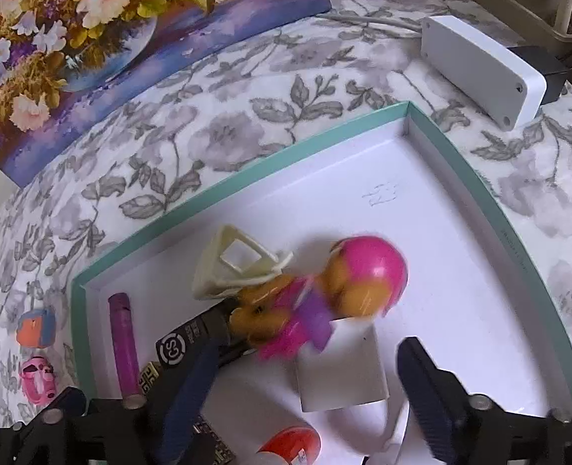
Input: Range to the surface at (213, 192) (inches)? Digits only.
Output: 7.7
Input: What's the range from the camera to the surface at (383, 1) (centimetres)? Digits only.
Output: 29.3
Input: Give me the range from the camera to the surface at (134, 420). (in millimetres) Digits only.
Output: 63
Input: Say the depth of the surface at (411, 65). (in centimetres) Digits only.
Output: 22.9
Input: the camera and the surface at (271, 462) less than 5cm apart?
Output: No
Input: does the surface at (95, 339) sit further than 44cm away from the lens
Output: No
